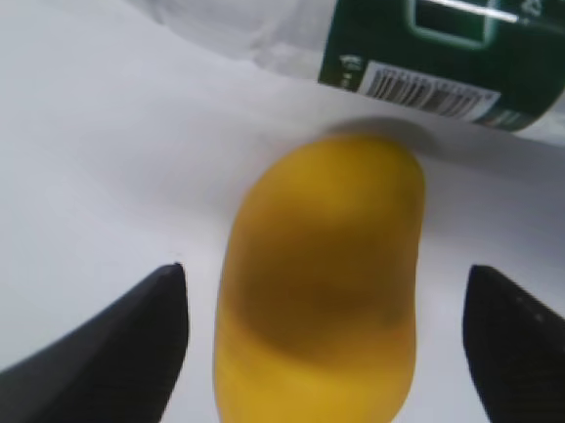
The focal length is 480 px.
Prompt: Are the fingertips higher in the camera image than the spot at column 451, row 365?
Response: Yes.

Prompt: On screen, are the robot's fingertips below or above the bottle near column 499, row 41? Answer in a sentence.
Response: The robot's fingertips appear below the bottle near column 499, row 41 in the image.

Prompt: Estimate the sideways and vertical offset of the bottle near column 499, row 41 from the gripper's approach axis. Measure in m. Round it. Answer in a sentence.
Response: Move 0.04m right and 0.06m up.

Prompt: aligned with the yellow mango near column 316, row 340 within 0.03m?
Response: yes

